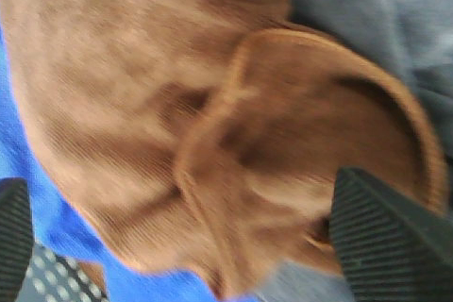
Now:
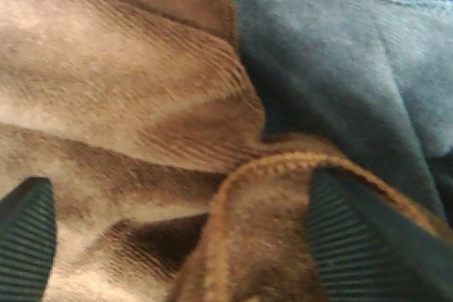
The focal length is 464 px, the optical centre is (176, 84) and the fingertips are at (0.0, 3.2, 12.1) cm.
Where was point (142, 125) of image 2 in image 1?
out of view
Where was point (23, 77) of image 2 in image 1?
out of view
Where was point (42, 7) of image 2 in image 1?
out of view
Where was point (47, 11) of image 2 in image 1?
out of view
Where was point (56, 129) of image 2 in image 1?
out of view
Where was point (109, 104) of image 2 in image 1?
out of view
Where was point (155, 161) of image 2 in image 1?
[209, 19]
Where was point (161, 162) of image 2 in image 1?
[213, 20]
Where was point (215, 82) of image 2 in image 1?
out of view
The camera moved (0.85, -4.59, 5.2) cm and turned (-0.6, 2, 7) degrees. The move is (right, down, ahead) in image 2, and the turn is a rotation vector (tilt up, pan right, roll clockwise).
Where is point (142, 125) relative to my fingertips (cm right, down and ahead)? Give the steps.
Match in image 1: out of view, so can't triangulate
Depth by eye ≈ 11.5 cm
Right of the camera = (x - centre x) · depth / focal length = (142 - 176) · 11.5 / 464 = -0.8 cm
Down from the camera = (y - centre y) · depth / focal length = (125 - 84) · 11.5 / 464 = 1.0 cm
Offset = (right, down, depth) - fingertips = (-0.8, 1.0, 11.5) - (0.0, 3.2, 12.1) = (-0.8, -2.2, -0.6) cm
If I closed now, would that point be between the fingertips? no
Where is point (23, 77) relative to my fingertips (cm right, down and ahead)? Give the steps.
Match in image 1: out of view, so can't triangulate
Depth by eye ≈ 12.8 cm
Right of the camera = (x - centre x) · depth / focal length = (23 - 176) · 12.8 / 464 = -4.2 cm
Down from the camera = (y - centre y) · depth / focal length = (77 - 84) · 12.8 / 464 = -0.2 cm
Offset = (right, down, depth) - fingertips = (-4.2, -0.2, 12.8) - (0.0, 3.2, 12.1) = (-4.2, -3.4, 0.7) cm
If I closed now, would that point be between the fingertips? no
